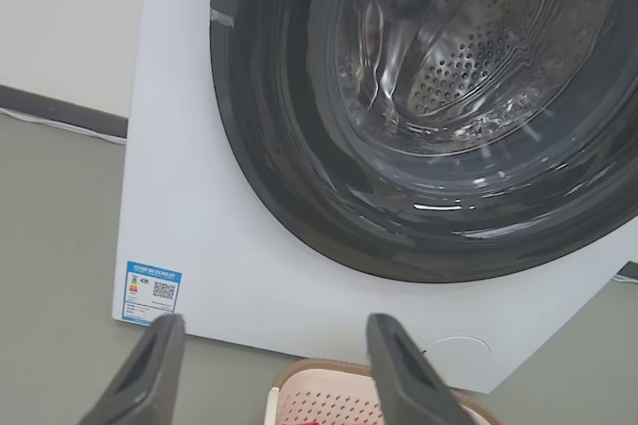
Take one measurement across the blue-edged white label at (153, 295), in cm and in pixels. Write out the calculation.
Real span: about 6.5 cm
Endpoints: (125, 290), (175, 299)
Span in pixels = sqrt((175 - 125)^2 + (299 - 290)^2) = 51 px
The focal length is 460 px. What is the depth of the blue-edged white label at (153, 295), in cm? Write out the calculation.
Distance from the camera = focal length * real span / span in pixels = 460 * 6.5 / 51 = 58.6 cm
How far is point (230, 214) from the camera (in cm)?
49.7
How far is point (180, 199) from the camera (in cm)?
48.6
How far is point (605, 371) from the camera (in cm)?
88.7
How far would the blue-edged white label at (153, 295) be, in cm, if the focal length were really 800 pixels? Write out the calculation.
Distance from the camera = focal length * real span / span in pixels = 800 * 6.5 / 51 = 102.0 cm
